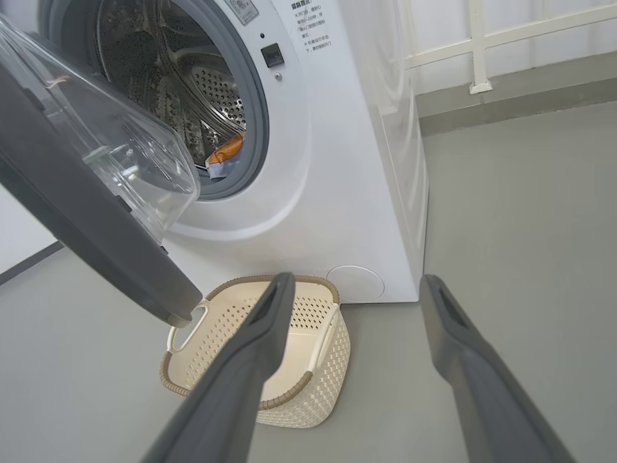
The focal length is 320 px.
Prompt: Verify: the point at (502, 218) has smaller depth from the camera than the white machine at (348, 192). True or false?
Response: False

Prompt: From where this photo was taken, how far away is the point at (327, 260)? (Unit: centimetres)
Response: Approx. 53.8 cm

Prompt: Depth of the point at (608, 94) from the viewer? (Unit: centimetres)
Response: Approx. 76.9 cm

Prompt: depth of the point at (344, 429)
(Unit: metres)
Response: Approx. 0.446 m

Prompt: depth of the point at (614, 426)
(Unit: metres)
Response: Approx. 0.307 m

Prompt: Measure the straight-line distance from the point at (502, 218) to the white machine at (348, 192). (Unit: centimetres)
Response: Approx. 41.3 cm

